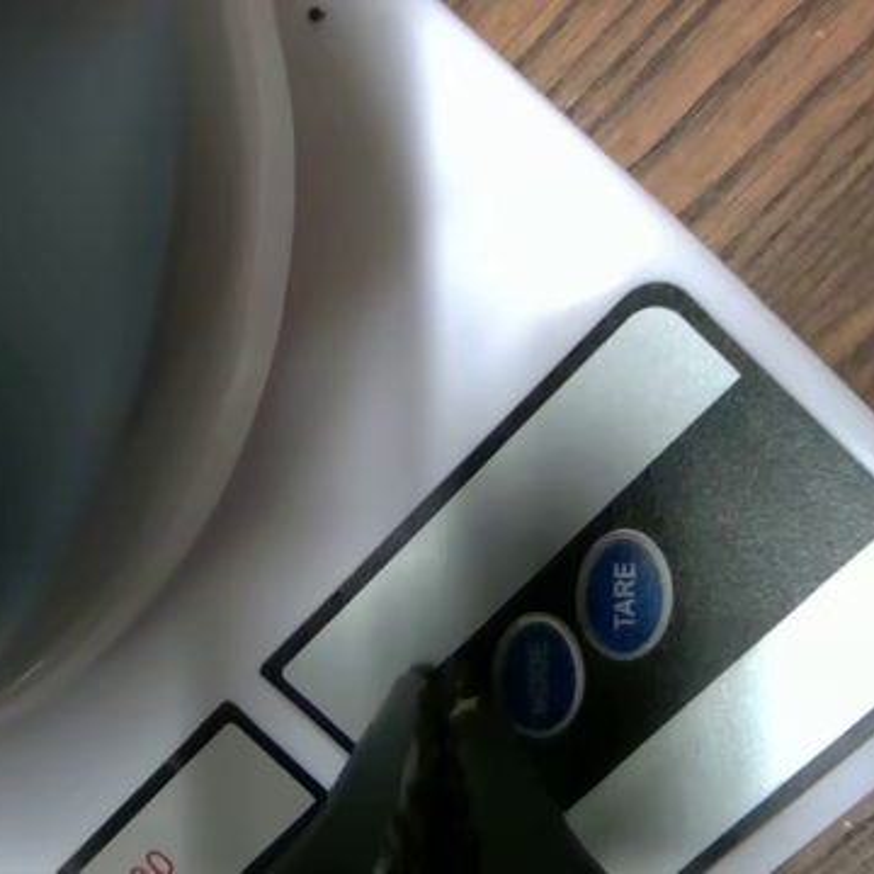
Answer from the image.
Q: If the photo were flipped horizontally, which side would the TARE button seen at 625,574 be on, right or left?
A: left
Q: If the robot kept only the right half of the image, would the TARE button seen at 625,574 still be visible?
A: yes
